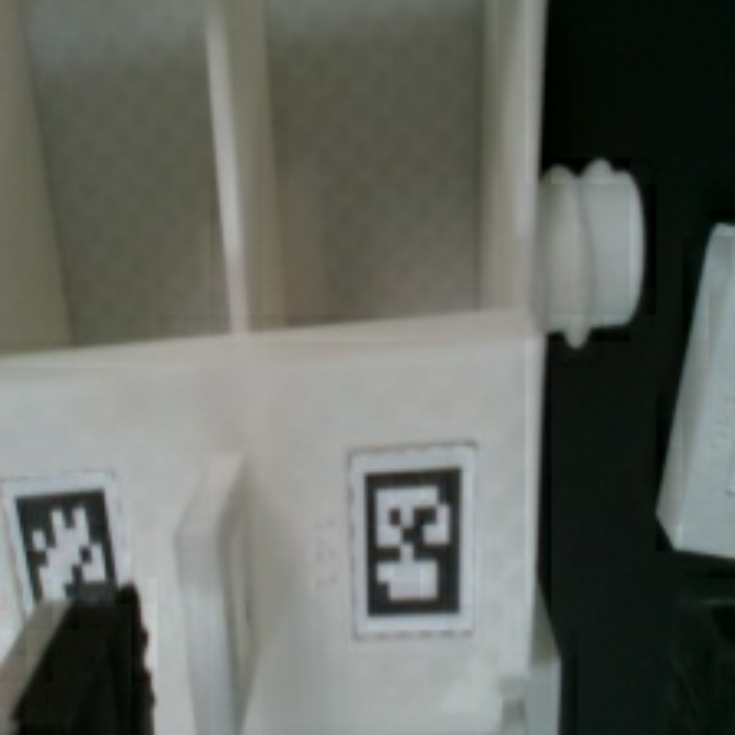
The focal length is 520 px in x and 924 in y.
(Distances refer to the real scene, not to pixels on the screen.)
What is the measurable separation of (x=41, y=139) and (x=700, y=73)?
0.174 meters

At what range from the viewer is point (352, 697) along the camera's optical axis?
10.5 cm

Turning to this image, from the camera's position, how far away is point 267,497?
0.097 metres

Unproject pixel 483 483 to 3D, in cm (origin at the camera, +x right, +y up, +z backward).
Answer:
(2.1, -1.3, -9.6)

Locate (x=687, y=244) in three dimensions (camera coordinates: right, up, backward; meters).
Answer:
(0.089, 0.019, -0.146)

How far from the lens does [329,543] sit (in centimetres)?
9.8

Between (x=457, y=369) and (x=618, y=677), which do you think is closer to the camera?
(x=457, y=369)

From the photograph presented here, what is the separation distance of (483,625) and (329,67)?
0.272 ft

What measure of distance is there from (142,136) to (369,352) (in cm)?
8.1

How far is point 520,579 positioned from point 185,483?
6.4 cm

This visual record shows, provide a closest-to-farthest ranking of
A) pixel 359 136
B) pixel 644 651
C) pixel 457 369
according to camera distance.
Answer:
pixel 457 369
pixel 359 136
pixel 644 651

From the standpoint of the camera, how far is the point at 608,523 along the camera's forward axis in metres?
0.163

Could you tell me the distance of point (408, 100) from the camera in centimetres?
13.2

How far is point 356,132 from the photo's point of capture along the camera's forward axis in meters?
0.133

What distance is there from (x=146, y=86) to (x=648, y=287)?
141 mm

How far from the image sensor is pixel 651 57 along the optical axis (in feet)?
0.449

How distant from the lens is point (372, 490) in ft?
0.315

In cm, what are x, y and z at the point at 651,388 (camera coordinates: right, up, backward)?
(8.3, -0.5, -15.5)

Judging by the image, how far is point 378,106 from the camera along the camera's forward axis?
0.132m

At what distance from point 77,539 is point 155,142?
6.4 cm

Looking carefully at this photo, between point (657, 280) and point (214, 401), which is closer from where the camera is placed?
point (214, 401)

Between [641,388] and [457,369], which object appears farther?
[641,388]

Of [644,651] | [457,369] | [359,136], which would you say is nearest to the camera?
[457,369]
